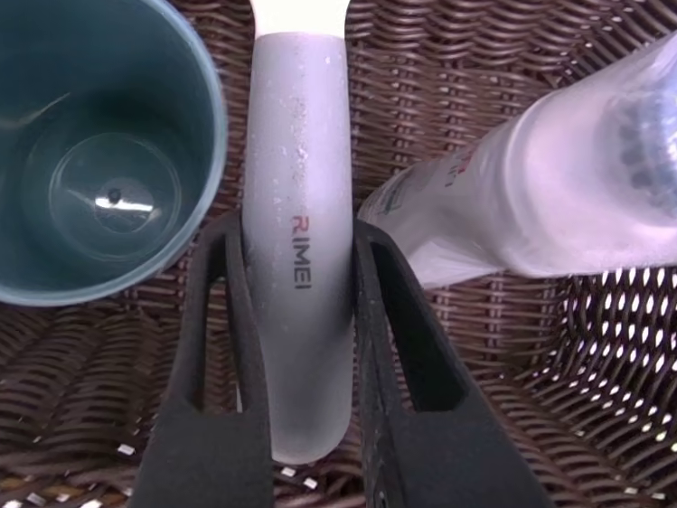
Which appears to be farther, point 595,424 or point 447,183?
point 595,424

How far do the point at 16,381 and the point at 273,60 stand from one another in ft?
0.378

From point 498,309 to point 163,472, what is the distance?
0.637 ft

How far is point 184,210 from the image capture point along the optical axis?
21.5 cm

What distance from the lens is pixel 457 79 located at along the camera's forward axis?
26.2 cm

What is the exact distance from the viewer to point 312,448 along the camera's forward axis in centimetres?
15.4

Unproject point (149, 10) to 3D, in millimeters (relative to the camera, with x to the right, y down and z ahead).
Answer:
(-42, -54, 125)

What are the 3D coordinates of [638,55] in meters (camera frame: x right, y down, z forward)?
(0.050, -0.033, 0.106)

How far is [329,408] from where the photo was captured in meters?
0.153

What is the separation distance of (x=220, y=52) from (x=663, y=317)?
0.196 metres

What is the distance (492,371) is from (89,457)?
0.171 metres

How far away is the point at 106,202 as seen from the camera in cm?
21.0

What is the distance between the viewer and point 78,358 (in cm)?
17.9

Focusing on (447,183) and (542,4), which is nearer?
(447,183)

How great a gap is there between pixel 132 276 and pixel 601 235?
0.304 feet

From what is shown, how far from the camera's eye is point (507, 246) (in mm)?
141

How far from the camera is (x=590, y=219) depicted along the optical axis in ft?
0.382

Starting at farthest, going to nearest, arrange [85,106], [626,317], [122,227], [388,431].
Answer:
[626,317] > [122,227] > [85,106] > [388,431]

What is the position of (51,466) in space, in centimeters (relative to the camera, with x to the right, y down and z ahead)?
(-6.7, 5.0, 12.8)

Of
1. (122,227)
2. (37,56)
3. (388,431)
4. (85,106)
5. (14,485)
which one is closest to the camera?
(388,431)

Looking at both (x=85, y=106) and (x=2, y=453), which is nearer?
(x=2, y=453)

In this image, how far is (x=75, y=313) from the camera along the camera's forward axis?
0.695 ft

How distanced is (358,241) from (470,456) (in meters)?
0.068
